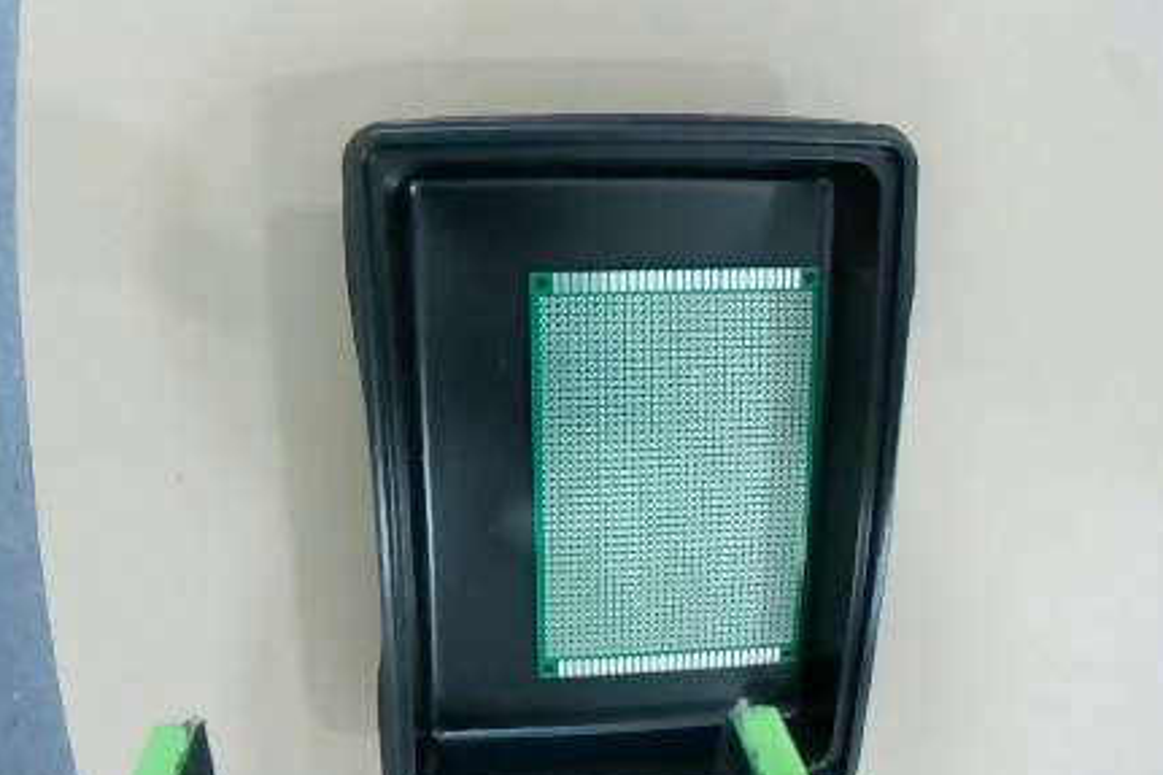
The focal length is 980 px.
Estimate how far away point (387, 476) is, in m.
0.233
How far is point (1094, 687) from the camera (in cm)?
29.4
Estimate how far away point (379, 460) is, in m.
0.231
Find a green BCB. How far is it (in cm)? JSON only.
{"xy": [675, 468], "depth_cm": 26.4}
